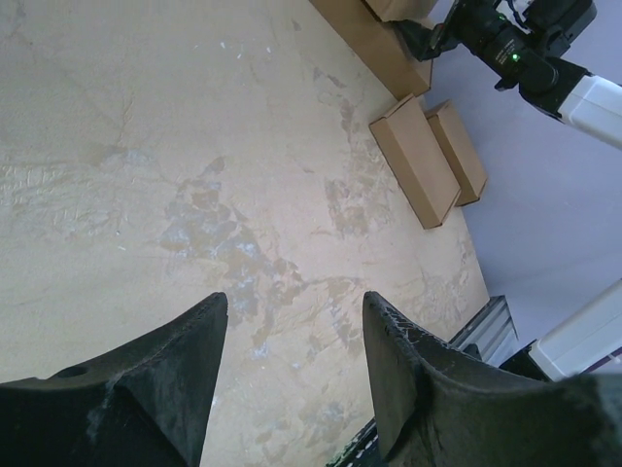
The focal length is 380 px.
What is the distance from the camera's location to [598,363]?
442 mm

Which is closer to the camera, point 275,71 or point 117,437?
point 117,437

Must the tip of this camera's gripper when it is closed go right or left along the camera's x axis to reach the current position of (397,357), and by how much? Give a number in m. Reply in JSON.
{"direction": "right", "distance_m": 0.028}

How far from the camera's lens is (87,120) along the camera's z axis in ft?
1.002

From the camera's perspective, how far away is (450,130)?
69.5 centimetres

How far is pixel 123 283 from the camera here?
297mm

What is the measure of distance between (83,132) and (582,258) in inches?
31.37

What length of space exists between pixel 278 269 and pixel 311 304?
0.059 meters

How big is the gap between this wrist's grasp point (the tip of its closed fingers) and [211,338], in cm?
3.7

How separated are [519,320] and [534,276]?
104 mm

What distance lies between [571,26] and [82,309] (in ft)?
1.984

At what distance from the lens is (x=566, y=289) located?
0.722 meters

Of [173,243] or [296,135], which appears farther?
[296,135]

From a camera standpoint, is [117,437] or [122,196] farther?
[122,196]

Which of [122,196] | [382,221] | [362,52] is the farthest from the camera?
[362,52]

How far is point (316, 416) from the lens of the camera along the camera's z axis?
399 millimetres

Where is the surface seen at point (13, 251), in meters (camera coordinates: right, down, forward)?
(-0.205, 0.010, 0.253)

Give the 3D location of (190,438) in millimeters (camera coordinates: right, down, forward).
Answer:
(-34, 55, 102)

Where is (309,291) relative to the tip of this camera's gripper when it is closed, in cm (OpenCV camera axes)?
(0.1, 3.7, 28.5)

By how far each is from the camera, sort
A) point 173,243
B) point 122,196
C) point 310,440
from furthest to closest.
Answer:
point 310,440, point 173,243, point 122,196

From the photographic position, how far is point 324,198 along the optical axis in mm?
486

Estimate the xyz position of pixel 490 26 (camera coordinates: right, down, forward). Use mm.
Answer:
(234, -282, 502)

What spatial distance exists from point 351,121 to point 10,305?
466 mm

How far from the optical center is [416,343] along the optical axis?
9.2cm

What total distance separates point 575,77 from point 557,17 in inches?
3.05

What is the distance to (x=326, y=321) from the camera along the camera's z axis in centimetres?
43.9

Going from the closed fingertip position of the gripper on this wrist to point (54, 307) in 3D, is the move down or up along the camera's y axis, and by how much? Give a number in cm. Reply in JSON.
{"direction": "down", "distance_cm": 2.5}
